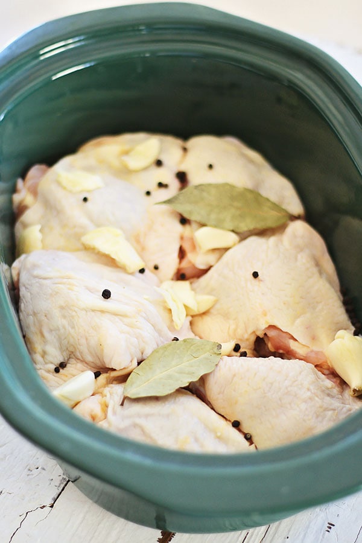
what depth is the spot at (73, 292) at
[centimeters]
Around 49 cm.

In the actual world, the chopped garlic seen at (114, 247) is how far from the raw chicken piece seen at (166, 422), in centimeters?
That's roughly 11 cm.

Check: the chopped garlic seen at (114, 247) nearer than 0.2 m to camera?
no

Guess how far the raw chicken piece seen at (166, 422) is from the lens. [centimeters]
It's 46 cm away.

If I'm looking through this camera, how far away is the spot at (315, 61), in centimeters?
It's roughly 54 cm from the lens.

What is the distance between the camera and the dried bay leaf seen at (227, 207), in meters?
The camera is 0.55 m from the dried bay leaf seen at (227, 207).

